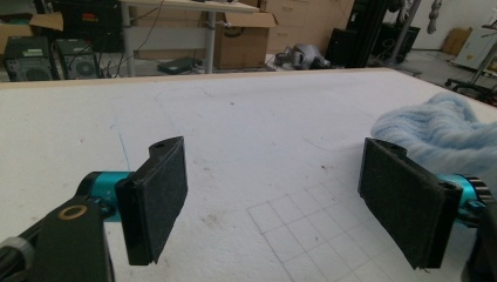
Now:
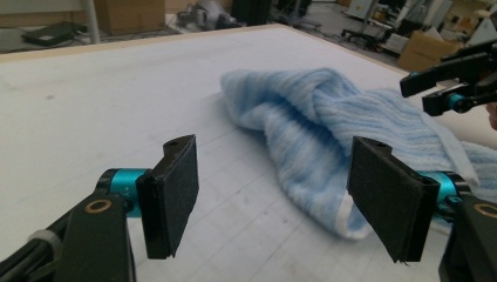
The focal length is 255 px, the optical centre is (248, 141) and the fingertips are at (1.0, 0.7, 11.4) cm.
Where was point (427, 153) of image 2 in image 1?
out of view
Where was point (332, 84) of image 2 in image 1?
[460, 110]
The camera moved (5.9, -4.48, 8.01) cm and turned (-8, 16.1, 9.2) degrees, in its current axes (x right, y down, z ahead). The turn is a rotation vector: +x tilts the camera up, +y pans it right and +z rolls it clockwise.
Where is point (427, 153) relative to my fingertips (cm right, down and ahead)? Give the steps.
In image 1: out of view, so can't triangulate
Estimated depth ≈ 19.1 cm
Right of the camera = (x - centre x) · depth / focal length = (427 - 248) · 19.1 / 255 = 13.4 cm
Down from the camera = (y - centre y) · depth / focal length = (153 - 141) · 19.1 / 255 = 0.9 cm
From the fingertips = (right, down, depth) - fingertips = (13.4, 0.9, 19.1) - (1.0, 0.7, 11.4) = (12.4, 0.2, 7.7) cm
Between the fingers? no
